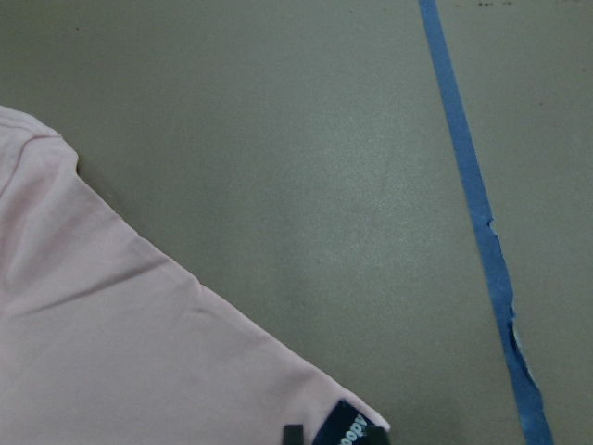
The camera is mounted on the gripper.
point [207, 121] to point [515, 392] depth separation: 6.5 centimetres
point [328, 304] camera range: 18.1 centimetres
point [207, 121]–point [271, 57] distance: 5.7 centimetres
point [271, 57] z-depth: 24.8 centimetres
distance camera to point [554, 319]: 17.5 centimetres
